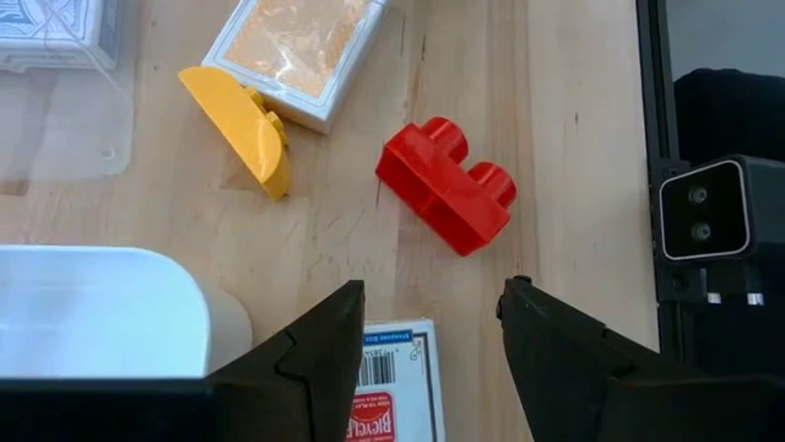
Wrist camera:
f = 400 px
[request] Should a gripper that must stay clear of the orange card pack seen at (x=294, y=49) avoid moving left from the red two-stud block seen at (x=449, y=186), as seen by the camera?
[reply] yes
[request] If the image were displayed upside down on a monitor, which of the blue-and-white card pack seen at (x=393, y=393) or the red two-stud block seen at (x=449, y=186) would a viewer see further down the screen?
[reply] the red two-stud block
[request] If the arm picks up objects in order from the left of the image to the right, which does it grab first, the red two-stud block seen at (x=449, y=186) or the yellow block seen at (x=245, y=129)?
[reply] the yellow block
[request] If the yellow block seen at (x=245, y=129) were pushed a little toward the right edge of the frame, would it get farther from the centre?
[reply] no
